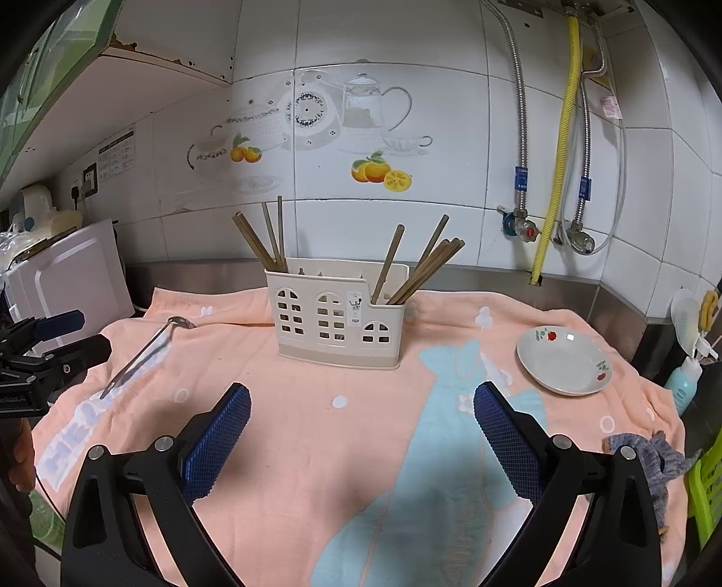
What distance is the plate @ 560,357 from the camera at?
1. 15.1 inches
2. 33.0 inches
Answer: 1
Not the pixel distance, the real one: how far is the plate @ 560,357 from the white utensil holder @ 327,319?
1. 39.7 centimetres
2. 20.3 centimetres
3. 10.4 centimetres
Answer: 1
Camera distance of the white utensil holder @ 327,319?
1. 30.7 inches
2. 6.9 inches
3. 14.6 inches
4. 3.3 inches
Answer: 3
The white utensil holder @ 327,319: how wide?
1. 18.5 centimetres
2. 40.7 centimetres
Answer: 1
